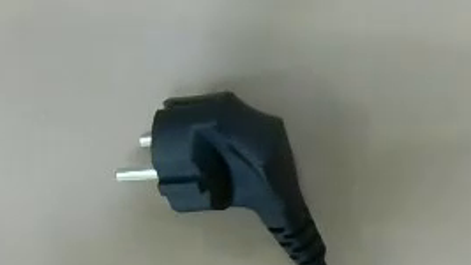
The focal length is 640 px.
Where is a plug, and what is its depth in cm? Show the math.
Location: (221, 152)
Edges: (224, 209), (273, 115)
Apparent span = sqrt((273 - 224)**2 + (209 - 115)**2) = 106 px
Physical span ~ 3.2 cm
Distance = focal length * physical span / apparent span = 640 * 3.2 / 106 = 19.3 cm
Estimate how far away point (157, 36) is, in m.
0.208
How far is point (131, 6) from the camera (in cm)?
20.6
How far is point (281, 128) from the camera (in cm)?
19.4
